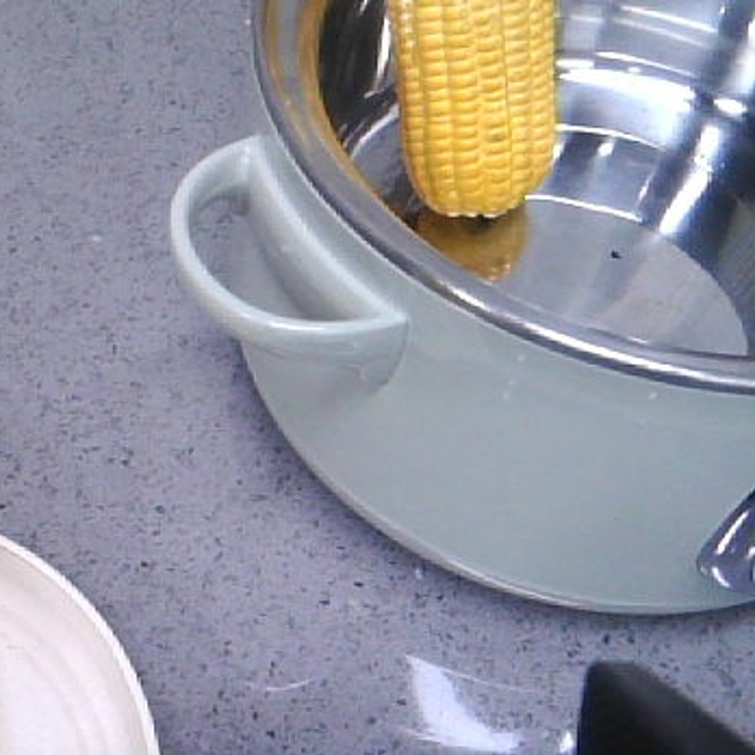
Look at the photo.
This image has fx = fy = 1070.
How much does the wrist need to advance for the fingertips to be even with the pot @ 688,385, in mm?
125 mm
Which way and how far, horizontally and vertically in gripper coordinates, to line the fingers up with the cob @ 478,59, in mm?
right: 63 mm, up: 69 mm
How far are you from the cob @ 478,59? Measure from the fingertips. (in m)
0.259 m
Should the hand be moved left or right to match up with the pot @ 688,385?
right
